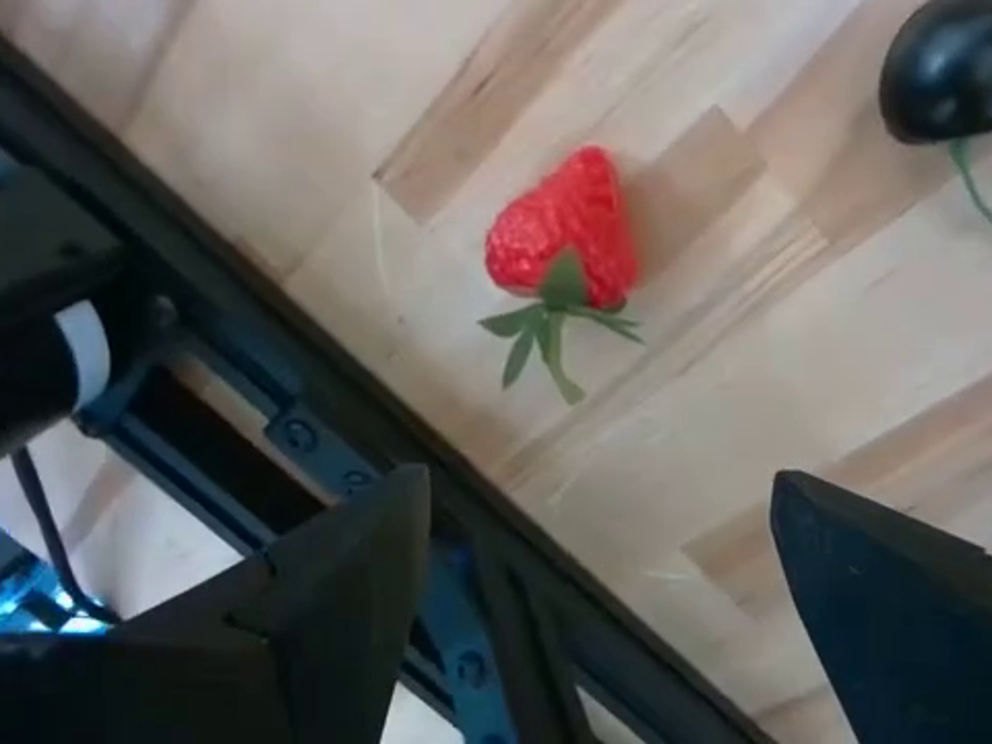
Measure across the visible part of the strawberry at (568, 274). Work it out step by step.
Actual size: about 3.1 cm
Edges: (493, 277), (638, 273)
Size in pixels = sqrt((638 - 493)^2 + (277 - 273)^2) = 145 px
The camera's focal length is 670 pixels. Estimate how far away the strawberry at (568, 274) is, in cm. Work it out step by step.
Distance from the camera = focal length * actual size / size in pixels = 670 * 3.1 / 145 = 14.3 cm
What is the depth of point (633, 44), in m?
0.138
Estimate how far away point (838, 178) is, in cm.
14.2
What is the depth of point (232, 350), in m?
0.176
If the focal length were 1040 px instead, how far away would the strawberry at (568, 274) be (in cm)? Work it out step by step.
Distance from the camera = focal length * actual size / size in pixels = 1040 * 3.1 / 145 = 22.2 cm
